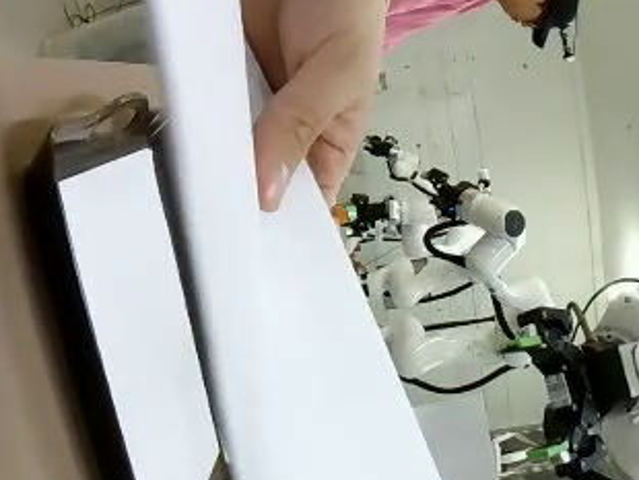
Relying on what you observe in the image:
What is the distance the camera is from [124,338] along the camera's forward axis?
52.5 centimetres

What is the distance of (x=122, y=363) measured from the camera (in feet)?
1.696

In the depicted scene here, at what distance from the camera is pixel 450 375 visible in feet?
7.663

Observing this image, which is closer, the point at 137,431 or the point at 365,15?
the point at 365,15

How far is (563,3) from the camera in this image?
2.299 meters

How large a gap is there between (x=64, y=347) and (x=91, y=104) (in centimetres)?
19.9

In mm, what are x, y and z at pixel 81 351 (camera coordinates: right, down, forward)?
(-146, 66, 437)

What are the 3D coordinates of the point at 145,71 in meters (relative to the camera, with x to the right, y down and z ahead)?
(-0.165, -0.163, 0.688)

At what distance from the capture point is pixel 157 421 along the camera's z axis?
22.17 inches

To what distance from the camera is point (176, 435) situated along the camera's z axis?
1.963ft

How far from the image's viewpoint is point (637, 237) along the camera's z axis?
4.276 m

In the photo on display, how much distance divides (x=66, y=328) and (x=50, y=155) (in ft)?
0.354

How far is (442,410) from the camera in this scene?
2501mm

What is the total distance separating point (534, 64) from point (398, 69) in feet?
3.106

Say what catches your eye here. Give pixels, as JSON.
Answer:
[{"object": "sheet", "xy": [273, 332]}]

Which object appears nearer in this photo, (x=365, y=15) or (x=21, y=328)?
(x=365, y=15)

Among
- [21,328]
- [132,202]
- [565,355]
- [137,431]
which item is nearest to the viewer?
[21,328]
